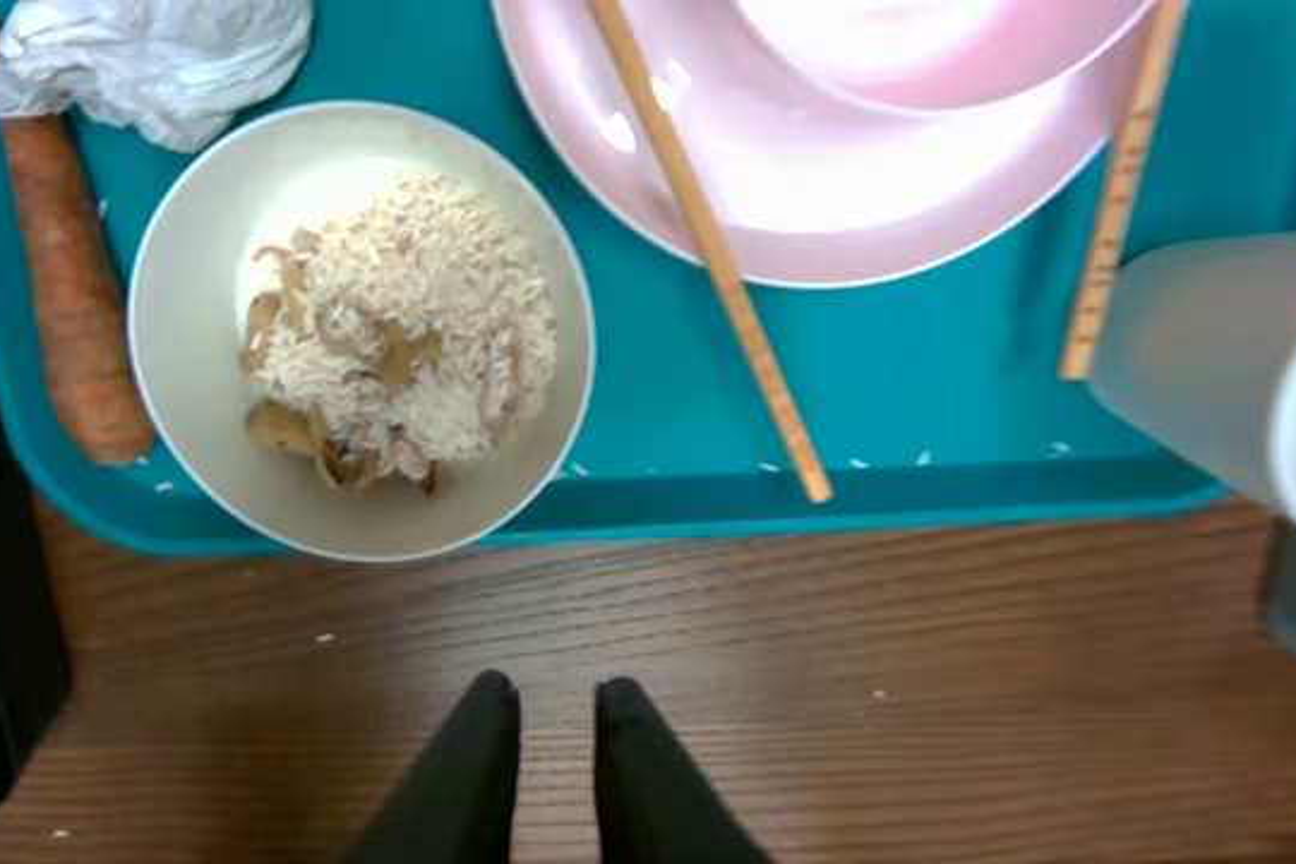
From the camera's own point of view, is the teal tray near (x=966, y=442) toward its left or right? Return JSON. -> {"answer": "right"}
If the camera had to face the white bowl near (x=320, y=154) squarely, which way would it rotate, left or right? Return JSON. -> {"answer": "left"}
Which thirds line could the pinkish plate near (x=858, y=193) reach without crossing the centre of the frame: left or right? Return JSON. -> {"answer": "right"}
